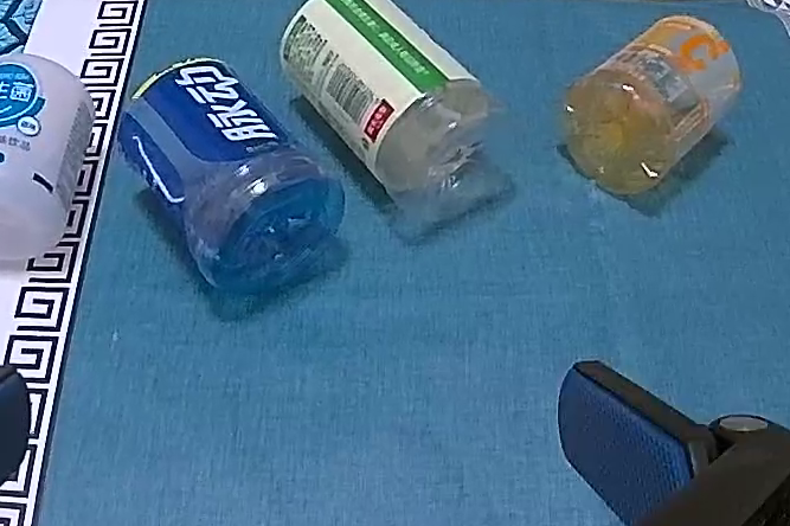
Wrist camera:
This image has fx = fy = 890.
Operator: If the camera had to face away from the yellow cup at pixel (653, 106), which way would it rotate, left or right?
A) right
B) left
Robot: B) left
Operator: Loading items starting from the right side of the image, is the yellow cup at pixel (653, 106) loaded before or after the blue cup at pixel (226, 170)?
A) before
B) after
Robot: A) before
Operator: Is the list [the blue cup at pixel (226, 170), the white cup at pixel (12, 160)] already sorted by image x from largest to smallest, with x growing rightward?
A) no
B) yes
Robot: B) yes
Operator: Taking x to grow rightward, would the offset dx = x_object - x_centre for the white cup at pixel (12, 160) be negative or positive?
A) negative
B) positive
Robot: A) negative
